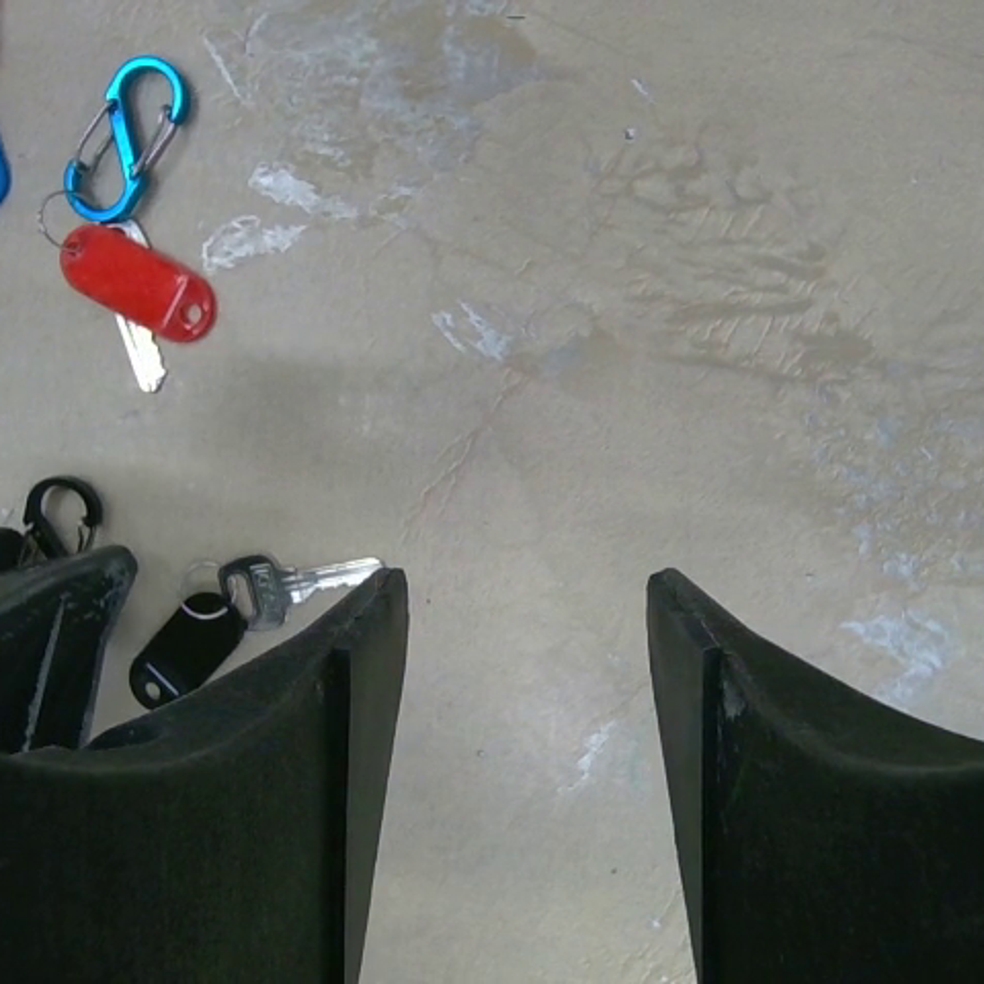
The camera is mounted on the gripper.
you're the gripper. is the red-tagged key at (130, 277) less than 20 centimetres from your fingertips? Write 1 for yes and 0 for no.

1

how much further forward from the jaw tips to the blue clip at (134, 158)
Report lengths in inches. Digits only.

5.8

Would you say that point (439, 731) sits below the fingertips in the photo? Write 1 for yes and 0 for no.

1

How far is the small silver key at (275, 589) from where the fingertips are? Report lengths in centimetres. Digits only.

13.3

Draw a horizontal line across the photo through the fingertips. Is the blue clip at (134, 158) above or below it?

above

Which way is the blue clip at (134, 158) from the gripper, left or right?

left

